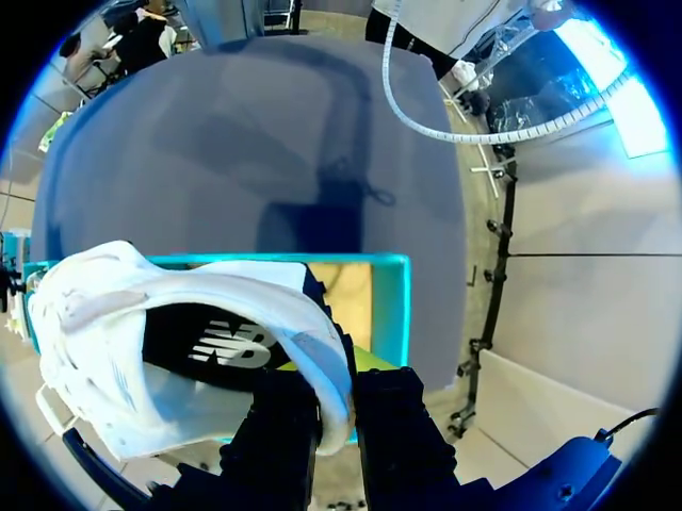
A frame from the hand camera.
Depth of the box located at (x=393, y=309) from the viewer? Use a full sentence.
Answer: The box located at (x=393, y=309) has a depth from the camera of 32.4 cm.
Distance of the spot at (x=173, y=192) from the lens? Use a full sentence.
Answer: The spot at (x=173, y=192) has a depth from the camera of 35.6 cm.
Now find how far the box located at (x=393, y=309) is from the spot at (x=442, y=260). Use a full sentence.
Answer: distance from the spot at (x=442, y=260) to the box located at (x=393, y=309) is roughly 20.6 cm
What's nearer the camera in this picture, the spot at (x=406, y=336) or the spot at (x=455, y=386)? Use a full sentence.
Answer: The nearer to the camera, of the spot at (x=406, y=336) and the spot at (x=455, y=386), is the spot at (x=406, y=336).
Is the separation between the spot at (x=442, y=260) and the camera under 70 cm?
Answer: Yep.
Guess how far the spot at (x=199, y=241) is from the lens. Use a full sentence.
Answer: The spot at (x=199, y=241) is at a depth of 36.9 cm.
